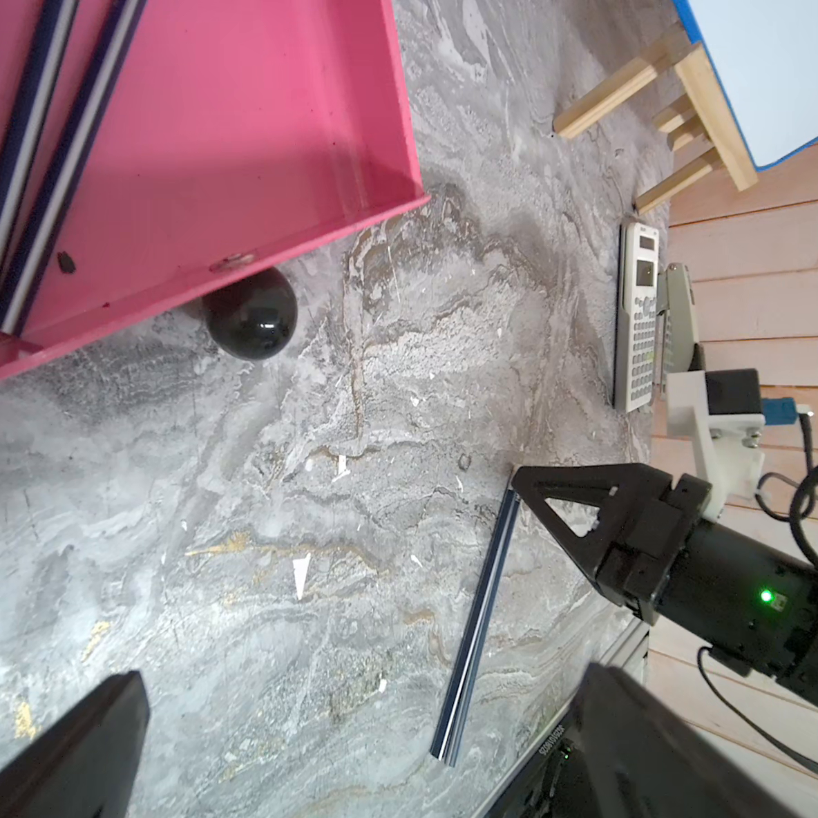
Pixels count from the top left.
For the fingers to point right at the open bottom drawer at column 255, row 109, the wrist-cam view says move up.
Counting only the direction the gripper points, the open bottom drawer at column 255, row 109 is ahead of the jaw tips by 0.127 meters.
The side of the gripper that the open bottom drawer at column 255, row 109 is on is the left.
